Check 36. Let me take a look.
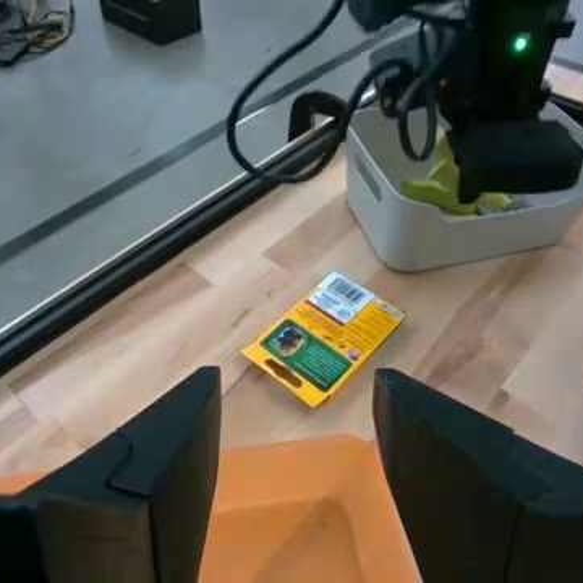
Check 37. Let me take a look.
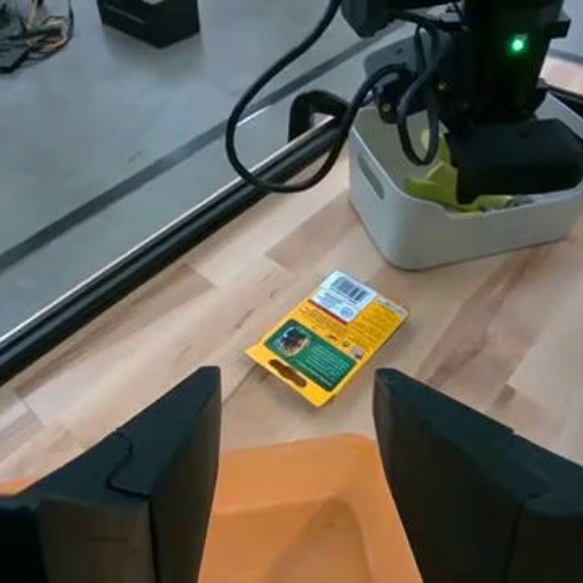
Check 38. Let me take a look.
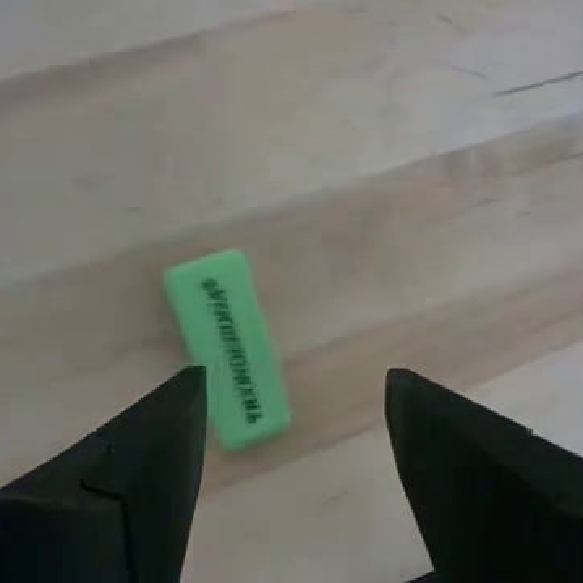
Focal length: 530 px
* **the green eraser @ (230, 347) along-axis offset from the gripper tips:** 3 cm.
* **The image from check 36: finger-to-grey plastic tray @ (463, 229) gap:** 35 cm.
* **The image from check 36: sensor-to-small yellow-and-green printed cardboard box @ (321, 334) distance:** 39 cm.
